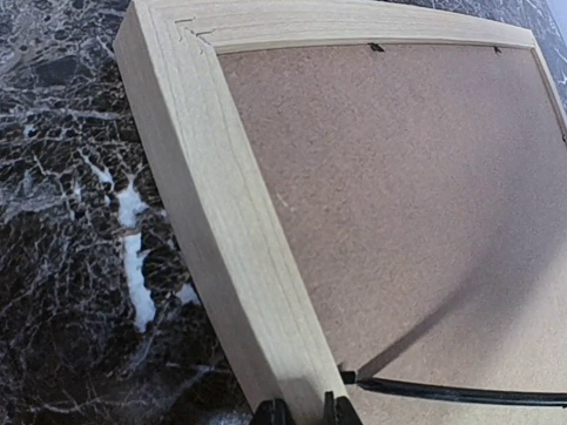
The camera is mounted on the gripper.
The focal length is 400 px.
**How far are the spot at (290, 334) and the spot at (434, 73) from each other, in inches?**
About 5.4in, straight-line.

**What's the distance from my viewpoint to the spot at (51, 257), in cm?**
I'd say 9.0cm.

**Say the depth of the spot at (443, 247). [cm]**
It's roughly 14.7cm from the lens.

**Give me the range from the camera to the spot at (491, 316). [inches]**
The camera is 6.4in from the spot at (491, 316).

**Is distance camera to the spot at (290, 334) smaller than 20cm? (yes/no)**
yes

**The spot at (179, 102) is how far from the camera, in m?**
0.091m from the camera.

